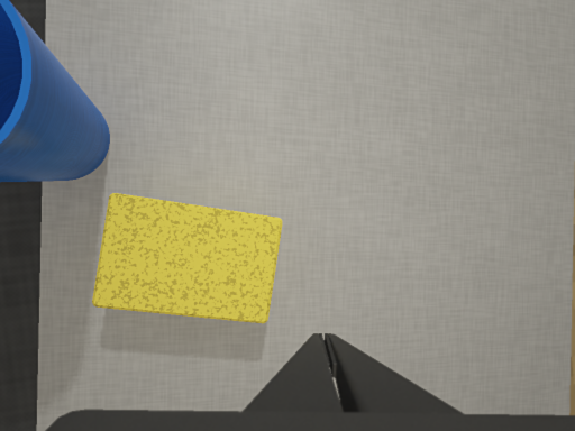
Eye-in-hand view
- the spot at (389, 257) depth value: 26.0 cm
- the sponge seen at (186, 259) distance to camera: 20.5 cm
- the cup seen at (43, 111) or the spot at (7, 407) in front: The cup seen at (43, 111)
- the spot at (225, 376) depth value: 24.0 cm
